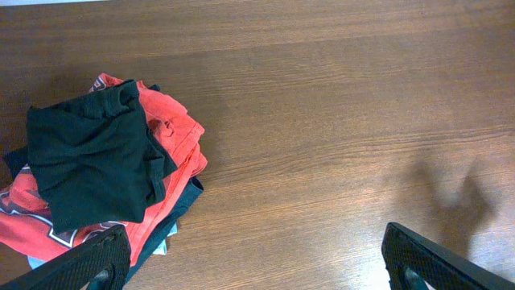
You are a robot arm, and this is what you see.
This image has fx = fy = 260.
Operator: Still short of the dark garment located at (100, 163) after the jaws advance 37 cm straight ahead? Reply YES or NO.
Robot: NO
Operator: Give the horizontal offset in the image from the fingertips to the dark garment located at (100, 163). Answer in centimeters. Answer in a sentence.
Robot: Lining my fingers up with the dark garment located at (100, 163) takes a sideways move of 19.1 cm to the left.
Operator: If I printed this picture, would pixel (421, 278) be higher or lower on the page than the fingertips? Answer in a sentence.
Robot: Pixel (421, 278) is lower in the picture.
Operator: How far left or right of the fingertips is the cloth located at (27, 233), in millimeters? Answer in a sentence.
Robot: The lateral move that lines the hand up with the cloth located at (27, 233) is 265 mm to the left.
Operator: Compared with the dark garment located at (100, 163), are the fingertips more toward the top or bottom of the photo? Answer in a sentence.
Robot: The fingertips are nearer the bottom of the photo than the dark garment located at (100, 163).
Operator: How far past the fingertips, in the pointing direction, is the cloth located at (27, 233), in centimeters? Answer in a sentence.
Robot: Along the tool axis, the cloth located at (27, 233) sits beyond the tool tip by 15.1 cm.
